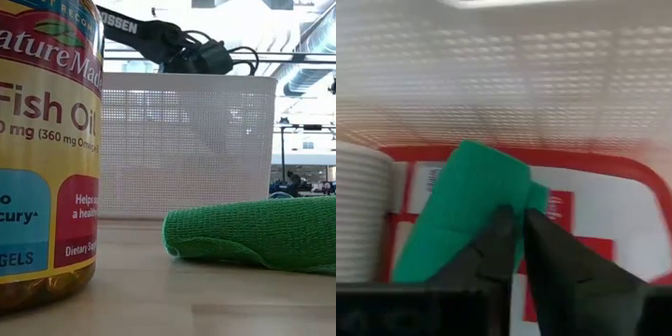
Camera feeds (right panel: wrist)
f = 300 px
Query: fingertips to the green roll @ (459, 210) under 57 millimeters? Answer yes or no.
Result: Yes.
